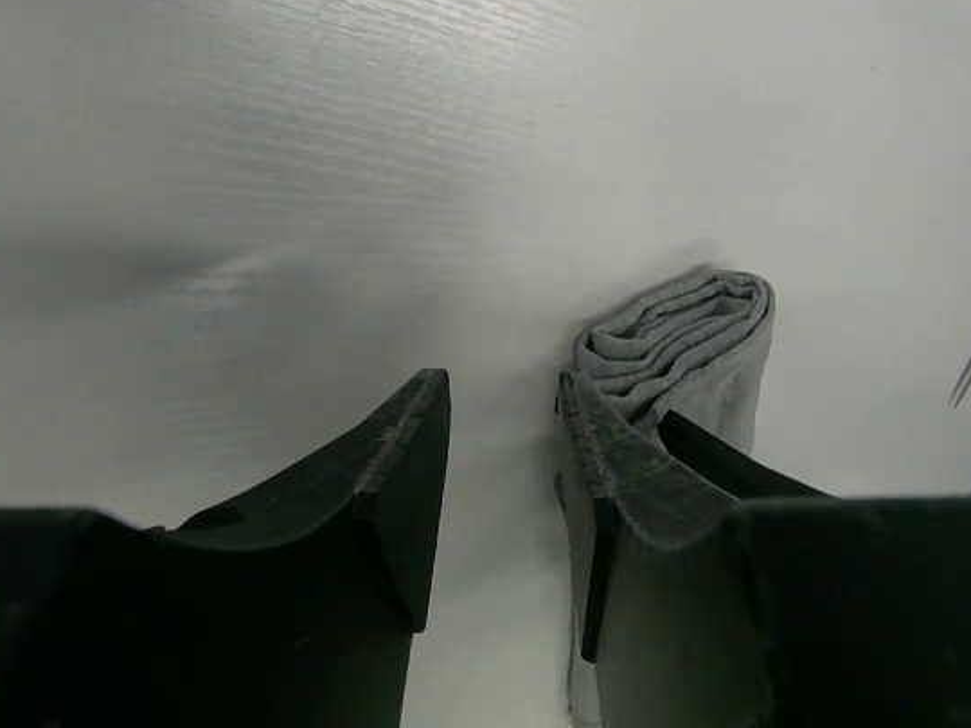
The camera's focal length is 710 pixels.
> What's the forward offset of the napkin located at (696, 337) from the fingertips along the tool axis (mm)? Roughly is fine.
68 mm.
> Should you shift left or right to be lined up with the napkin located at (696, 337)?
Right.
